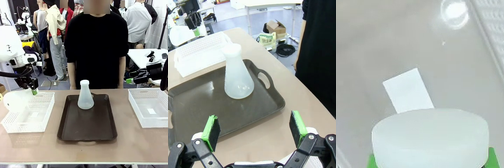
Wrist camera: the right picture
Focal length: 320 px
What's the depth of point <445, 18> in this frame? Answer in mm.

282

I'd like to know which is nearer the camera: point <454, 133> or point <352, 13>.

point <454, 133>

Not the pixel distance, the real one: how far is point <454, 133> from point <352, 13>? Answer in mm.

183

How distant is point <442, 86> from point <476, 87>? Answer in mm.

34

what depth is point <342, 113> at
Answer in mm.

303

